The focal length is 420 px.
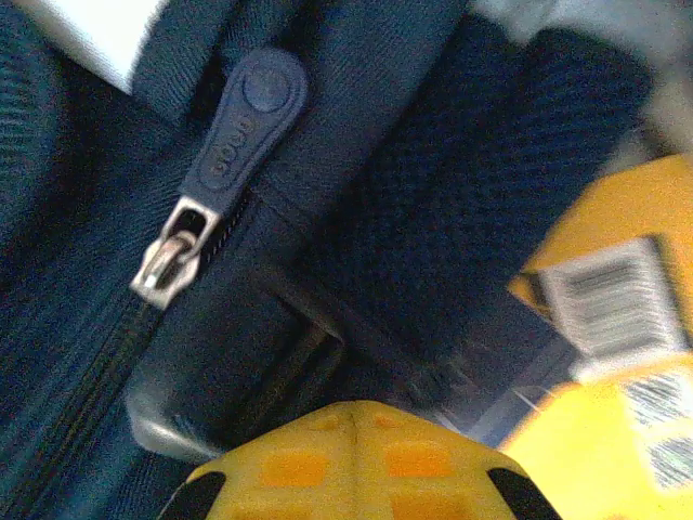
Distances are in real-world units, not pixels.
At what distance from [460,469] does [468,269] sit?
0.158ft

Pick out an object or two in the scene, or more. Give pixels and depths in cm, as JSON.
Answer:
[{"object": "black strap", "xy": [284, 372], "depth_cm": 9.0}]

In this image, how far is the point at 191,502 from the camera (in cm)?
5.6

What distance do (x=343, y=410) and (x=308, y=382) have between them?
0.041 feet

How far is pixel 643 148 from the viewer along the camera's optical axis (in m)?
0.112

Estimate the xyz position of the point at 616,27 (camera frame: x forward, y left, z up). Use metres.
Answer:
(0.103, -0.066, 0.057)

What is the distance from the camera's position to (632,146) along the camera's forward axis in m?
0.112

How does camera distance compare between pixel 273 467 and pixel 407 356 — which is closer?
pixel 273 467

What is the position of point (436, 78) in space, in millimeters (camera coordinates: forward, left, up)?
(102, -21, 44)

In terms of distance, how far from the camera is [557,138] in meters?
0.097

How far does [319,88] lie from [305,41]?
11 mm

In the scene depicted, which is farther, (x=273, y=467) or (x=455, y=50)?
(x=455, y=50)

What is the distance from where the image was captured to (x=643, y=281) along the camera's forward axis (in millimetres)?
114

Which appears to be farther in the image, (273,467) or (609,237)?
(609,237)

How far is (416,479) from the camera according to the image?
6.0 cm

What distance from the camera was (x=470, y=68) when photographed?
102 mm

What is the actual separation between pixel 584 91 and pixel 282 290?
0.271ft

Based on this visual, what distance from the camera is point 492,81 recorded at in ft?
0.333
